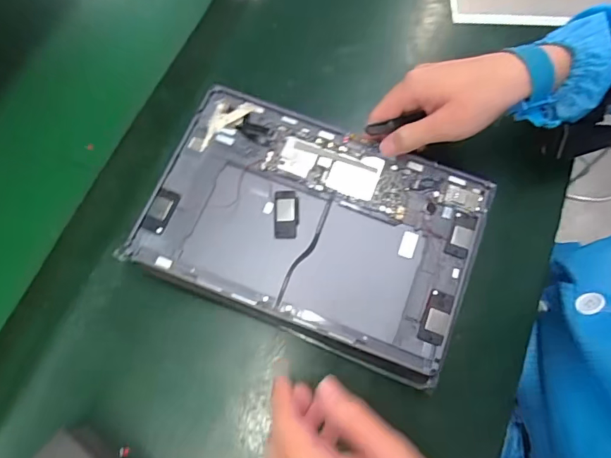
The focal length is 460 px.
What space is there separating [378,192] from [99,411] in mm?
273

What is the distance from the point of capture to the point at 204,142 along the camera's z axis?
1.291 ft

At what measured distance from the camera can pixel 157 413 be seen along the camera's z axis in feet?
1.148

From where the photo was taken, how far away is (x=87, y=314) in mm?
368

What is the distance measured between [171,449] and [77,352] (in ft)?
0.337

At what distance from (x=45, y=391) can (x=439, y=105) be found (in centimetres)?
36.8

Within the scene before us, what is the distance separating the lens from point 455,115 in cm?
35.1

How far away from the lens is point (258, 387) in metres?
0.356

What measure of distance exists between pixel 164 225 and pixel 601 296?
1.100 ft

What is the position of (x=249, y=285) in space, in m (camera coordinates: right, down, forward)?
(-0.043, 0.044, 0.357)

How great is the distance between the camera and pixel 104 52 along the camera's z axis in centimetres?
68.5

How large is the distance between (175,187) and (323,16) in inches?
10.65

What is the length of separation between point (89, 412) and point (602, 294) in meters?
0.388

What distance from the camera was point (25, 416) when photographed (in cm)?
33.9

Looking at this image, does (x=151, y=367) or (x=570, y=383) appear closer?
(x=570, y=383)

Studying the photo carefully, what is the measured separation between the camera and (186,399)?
35.4cm

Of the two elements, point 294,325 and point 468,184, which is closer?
point 294,325

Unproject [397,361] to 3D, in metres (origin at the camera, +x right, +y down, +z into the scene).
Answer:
(0.068, 0.097, 0.336)

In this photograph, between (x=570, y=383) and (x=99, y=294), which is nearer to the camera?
(x=570, y=383)

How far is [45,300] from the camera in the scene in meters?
0.374

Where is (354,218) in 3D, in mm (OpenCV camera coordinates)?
(41, -9, 377)
